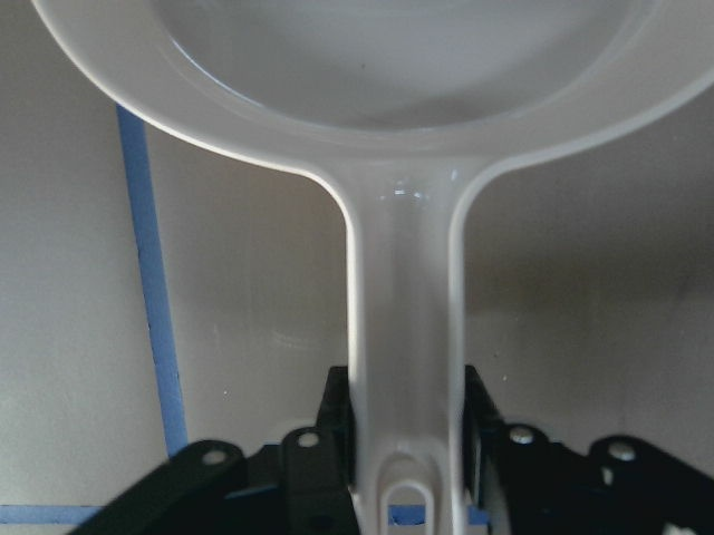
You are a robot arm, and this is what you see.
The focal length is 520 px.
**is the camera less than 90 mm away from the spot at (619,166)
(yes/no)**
no

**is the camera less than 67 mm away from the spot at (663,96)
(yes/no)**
no

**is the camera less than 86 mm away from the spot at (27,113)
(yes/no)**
no

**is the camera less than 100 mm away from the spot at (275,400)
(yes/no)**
no

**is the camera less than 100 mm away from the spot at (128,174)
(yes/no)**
no

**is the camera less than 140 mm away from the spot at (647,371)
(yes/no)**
no

